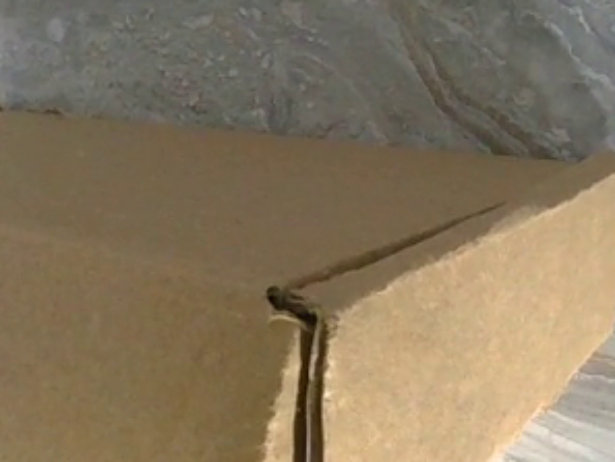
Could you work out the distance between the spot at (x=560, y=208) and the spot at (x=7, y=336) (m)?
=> 0.109 metres
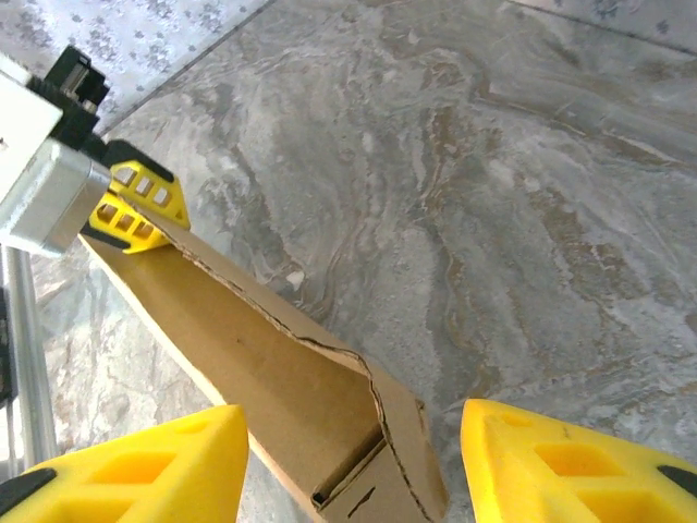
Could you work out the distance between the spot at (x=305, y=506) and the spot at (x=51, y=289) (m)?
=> 0.567 metres
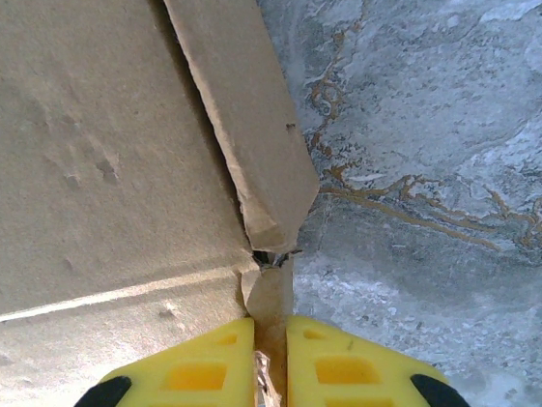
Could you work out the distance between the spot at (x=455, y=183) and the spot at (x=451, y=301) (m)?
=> 0.042 metres
